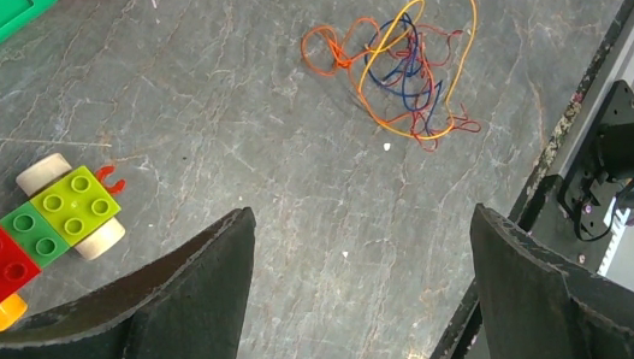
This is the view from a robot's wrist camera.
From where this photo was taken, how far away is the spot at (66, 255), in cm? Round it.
33cm
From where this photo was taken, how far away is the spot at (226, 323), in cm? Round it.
12cm
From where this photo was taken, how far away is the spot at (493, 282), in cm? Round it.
12cm
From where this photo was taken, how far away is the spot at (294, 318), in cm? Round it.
40cm
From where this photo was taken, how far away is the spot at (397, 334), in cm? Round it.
44cm
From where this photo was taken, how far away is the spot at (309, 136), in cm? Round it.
41cm
